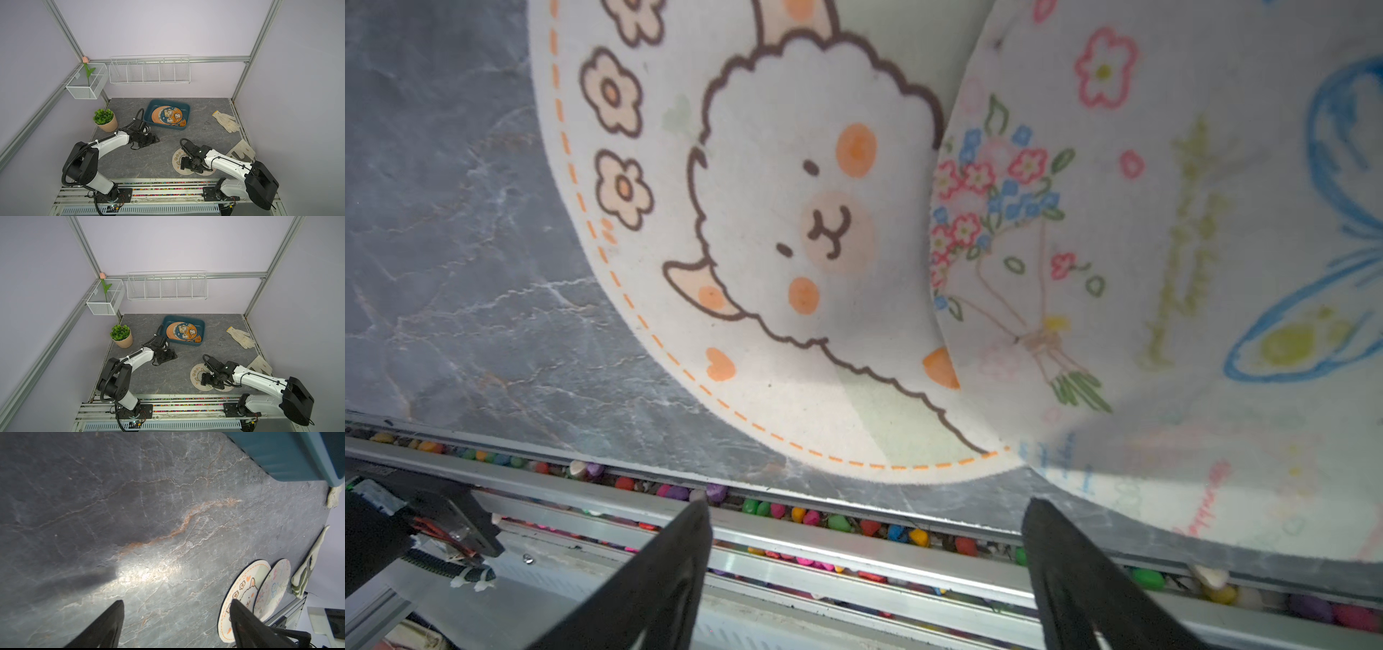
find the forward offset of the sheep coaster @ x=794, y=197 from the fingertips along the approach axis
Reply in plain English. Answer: Looks like 1.4 in.
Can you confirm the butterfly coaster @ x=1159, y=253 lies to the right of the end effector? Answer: Yes.
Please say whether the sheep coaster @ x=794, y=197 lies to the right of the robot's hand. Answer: No.
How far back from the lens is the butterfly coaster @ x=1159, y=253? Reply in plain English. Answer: The depth is 3.1 in.
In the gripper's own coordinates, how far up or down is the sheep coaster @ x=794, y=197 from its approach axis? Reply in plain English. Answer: The sheep coaster @ x=794, y=197 is 2.8 in up.
